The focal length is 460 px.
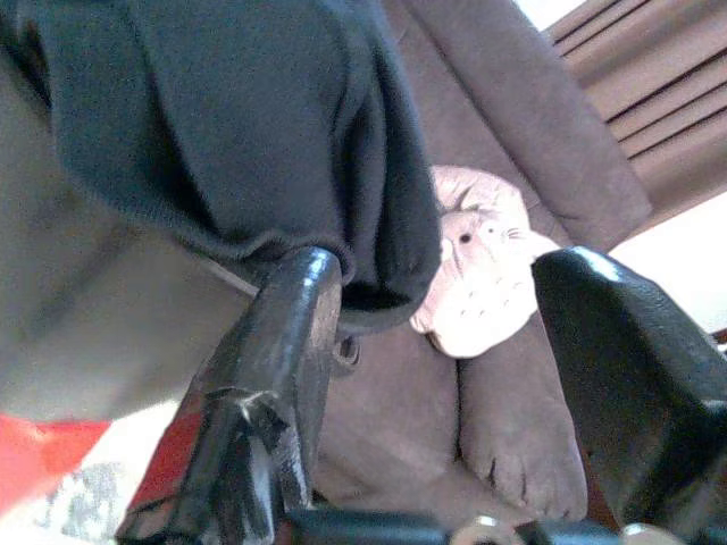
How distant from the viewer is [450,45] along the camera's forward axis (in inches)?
35.50

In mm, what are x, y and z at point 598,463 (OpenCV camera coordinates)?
(40, 34, 77)

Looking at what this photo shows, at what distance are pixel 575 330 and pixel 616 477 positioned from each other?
25 mm

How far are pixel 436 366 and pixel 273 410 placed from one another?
2.652 ft

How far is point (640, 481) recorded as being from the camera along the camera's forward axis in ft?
0.217

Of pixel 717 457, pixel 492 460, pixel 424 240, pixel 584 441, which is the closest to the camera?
pixel 717 457

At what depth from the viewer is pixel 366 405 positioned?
697mm

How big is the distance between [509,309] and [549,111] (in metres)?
0.437

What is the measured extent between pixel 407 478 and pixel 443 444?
84mm

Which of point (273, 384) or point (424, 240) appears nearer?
point (273, 384)

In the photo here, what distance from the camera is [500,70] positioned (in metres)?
0.920

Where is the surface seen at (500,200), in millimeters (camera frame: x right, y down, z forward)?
(276, -133, 910)

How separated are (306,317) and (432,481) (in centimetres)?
82.3

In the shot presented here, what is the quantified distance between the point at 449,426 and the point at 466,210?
1.299 feet

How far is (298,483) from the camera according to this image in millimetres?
63

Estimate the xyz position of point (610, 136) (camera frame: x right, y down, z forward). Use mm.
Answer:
(552, -290, 1006)

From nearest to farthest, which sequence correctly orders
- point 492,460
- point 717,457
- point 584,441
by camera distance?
point 717,457
point 584,441
point 492,460

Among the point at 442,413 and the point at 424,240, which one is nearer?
the point at 424,240

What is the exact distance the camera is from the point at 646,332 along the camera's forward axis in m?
0.066

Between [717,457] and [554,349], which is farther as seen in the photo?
[554,349]

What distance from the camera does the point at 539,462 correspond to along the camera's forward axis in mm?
793

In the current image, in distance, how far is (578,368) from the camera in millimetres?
83

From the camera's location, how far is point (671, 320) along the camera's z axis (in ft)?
0.218
